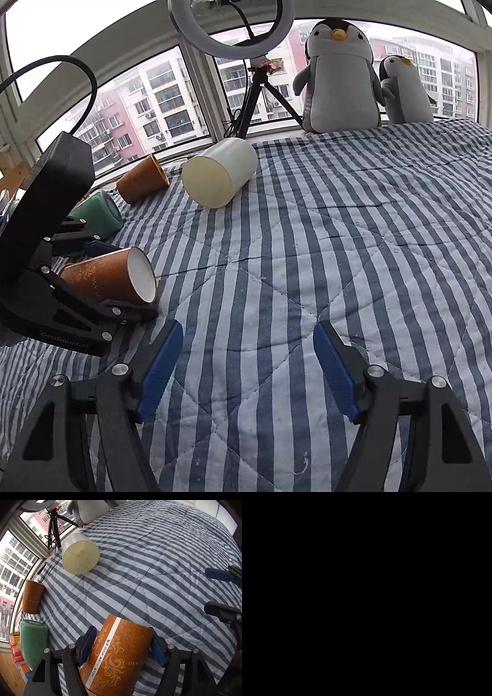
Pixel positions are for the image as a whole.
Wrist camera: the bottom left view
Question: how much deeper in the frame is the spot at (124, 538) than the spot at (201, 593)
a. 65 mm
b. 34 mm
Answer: a

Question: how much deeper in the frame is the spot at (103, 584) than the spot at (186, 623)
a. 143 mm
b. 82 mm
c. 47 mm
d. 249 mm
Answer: c

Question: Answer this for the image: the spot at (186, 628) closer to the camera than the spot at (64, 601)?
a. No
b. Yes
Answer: b

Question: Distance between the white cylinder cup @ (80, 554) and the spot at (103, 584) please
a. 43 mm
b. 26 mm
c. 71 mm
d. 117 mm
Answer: c

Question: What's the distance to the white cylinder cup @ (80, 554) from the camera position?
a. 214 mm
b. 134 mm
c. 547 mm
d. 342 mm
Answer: b

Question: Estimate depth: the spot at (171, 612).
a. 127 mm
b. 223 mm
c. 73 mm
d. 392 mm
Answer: a

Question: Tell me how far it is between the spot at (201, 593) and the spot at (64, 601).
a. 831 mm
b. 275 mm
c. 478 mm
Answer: b

